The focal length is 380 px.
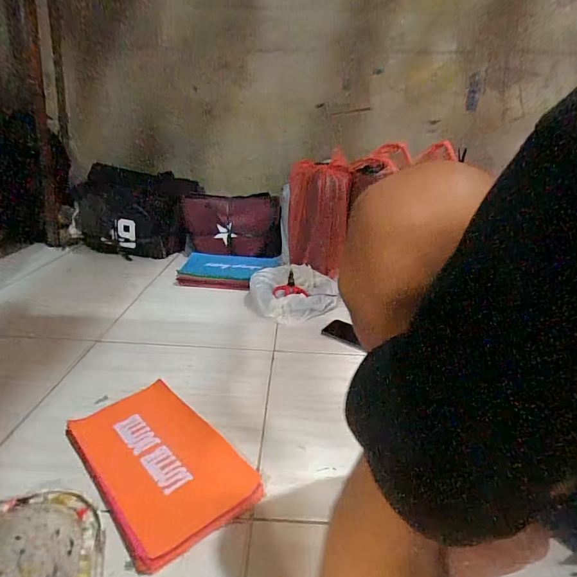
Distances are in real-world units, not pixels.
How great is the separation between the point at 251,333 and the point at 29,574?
0.693 m

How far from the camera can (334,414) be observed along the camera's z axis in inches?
26.92

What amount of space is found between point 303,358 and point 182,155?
0.822 metres

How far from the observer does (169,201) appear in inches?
54.39

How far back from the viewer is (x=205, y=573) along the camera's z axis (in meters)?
0.429

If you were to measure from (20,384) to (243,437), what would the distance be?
484 mm

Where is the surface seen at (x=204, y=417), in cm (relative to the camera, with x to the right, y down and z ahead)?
(-14.3, 22.2, 65.4)

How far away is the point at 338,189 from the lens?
1114 millimetres

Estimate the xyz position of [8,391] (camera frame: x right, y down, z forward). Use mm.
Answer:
(-545, 200, 743)

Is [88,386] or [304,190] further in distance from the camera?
[304,190]

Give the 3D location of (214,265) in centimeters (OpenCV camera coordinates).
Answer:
(-24.2, -7.5, 125.7)

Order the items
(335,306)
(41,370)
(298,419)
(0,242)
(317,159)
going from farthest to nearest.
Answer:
(0,242)
(317,159)
(335,306)
(41,370)
(298,419)

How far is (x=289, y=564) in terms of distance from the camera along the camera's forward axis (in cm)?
44.8

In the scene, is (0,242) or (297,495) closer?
(297,495)

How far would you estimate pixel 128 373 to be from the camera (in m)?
0.765

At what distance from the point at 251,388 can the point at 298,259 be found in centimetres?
55.0

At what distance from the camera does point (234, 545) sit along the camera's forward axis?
460 mm

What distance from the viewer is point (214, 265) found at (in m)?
1.260

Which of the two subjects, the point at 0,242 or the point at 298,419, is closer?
the point at 298,419

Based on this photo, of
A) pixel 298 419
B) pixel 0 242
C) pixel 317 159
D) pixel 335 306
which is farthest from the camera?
pixel 0 242

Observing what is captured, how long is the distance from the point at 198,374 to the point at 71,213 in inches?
39.38

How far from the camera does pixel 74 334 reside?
91.6cm

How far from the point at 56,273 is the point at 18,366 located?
608mm
